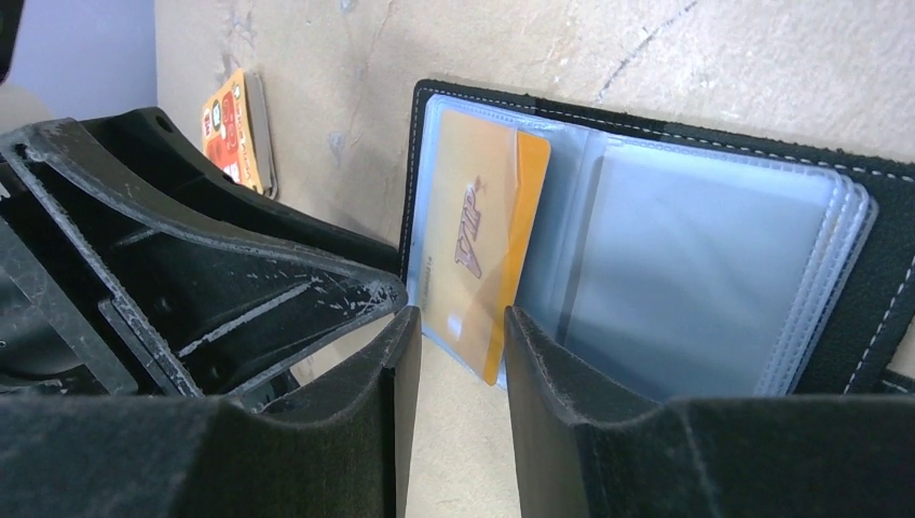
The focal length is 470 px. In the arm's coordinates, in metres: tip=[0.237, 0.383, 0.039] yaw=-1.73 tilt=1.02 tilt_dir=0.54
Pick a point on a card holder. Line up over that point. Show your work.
Card holder: pixel (805, 367)
Going straight down, the gripper lands at: (494, 305)
Error right in the image ≈ 0.088 m
Error up in the image ≈ 0.002 m
Image right, in the arm's axes = (cos(yaw), sin(yaw)) = (cos(-1.73), sin(-1.73)) = (-0.159, -0.987)
Image up, in the arm's axes = (-sin(yaw), cos(yaw)) = (0.987, -0.159)
Move = error right * image right + error up * image up = 0.088 * (-0.159, -0.987) + 0.002 * (0.987, -0.159) = (-0.012, -0.087) m
Target = tip + move = (0.237, 0.383) + (-0.012, -0.087) = (0.225, 0.296) m
Length of the move = sqrt((-0.012)^2 + (-0.087)^2) = 0.088 m
Lined up already (within 0.02 m)? 0.088 >= 0.02, so no
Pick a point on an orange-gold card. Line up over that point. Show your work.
Orange-gold card: pixel (490, 157)
Going straight down, the gripper lands at: (494, 305)
Error right in the image ≈ -0.002 m
Error up in the image ≈ 0.049 m
Image right, in the arm's axes = (cos(yaw), sin(yaw)) = (cos(-1.73), sin(-1.73)) = (-0.159, -0.987)
Image up, in the arm's axes = (-sin(yaw), cos(yaw)) = (0.987, -0.159)
Move = error right * image right + error up * image up = -0.002 * (-0.159, -0.987) + 0.049 * (0.987, -0.159) = (0.049, -0.006) m
Target = tip + move = (0.237, 0.383) + (0.049, -0.006) = (0.286, 0.377) m
Length of the move = sqrt(0.049^2 + (-0.006)^2) = 0.049 m
Lined up already (within 0.02 m)? 0.049 >= 0.02, so no
